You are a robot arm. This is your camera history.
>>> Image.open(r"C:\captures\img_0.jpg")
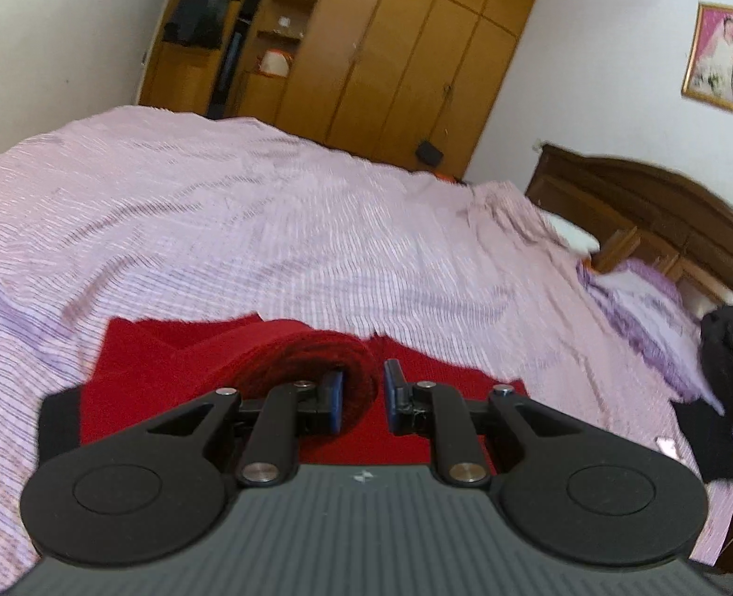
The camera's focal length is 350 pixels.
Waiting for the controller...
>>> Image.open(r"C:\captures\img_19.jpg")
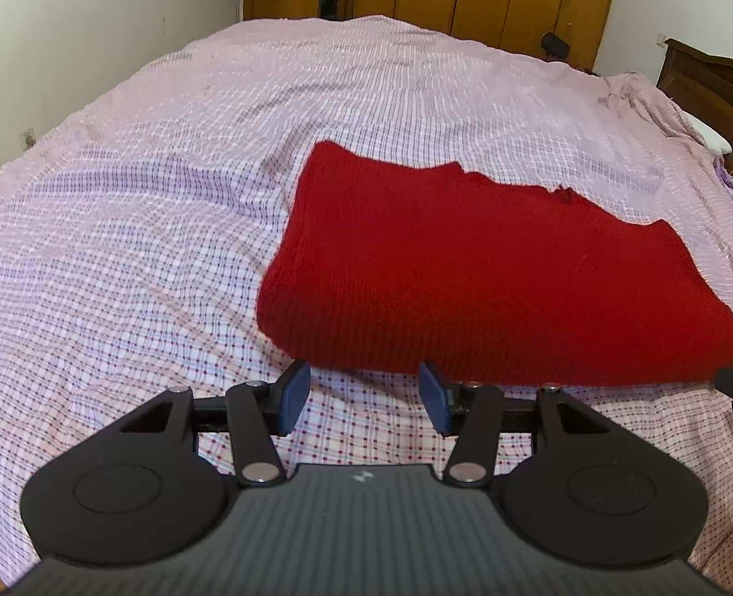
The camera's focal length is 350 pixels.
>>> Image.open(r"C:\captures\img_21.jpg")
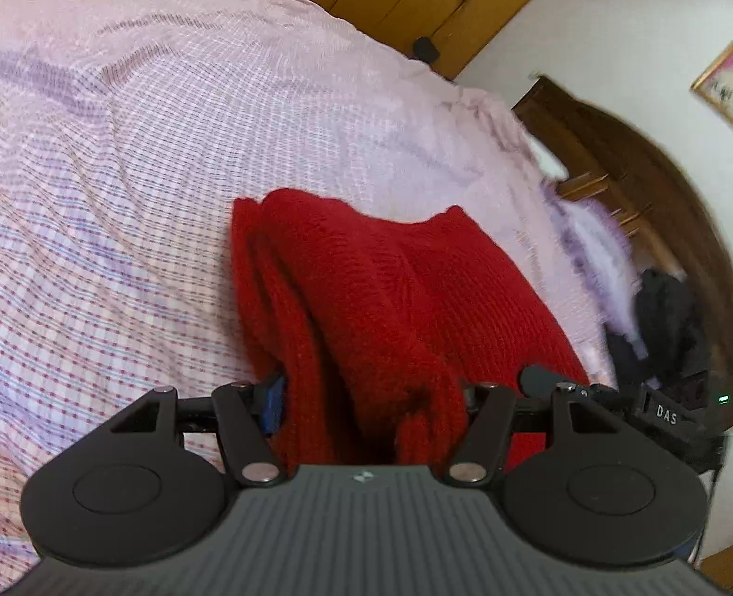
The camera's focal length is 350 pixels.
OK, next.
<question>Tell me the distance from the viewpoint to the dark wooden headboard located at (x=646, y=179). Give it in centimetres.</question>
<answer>105.0 centimeters</answer>
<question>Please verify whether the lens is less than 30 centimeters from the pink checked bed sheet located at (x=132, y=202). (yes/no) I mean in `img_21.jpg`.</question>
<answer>yes</answer>
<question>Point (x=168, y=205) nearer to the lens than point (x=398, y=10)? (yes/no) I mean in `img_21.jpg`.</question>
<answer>yes</answer>
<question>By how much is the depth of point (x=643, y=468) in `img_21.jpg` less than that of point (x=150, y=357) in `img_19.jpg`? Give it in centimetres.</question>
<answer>14.0 centimeters</answer>
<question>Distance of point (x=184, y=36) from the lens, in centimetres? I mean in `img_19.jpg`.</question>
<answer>163.9 centimeters</answer>
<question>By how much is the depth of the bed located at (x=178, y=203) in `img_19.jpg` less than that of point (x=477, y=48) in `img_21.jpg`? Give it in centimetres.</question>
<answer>191.9 centimeters</answer>
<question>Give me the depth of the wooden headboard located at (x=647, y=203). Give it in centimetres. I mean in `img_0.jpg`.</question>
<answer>108.1 centimeters</answer>
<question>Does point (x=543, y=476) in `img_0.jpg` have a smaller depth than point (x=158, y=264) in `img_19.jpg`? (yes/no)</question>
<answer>yes</answer>
